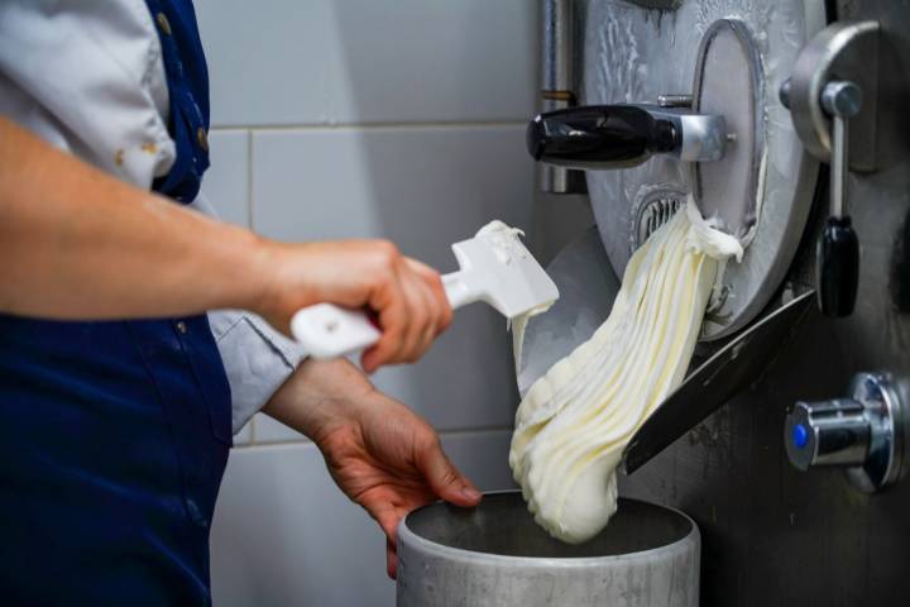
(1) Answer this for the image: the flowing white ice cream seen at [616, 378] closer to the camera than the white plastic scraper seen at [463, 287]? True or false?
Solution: false
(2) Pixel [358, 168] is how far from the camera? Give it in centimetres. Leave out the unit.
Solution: 223.2
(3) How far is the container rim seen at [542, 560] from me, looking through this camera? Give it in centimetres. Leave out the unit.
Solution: 160.6
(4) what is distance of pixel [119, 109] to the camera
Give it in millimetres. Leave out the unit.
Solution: 1609
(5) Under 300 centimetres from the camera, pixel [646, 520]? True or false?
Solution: true
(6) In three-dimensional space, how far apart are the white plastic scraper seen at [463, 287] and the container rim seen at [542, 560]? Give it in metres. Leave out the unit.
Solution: 0.268
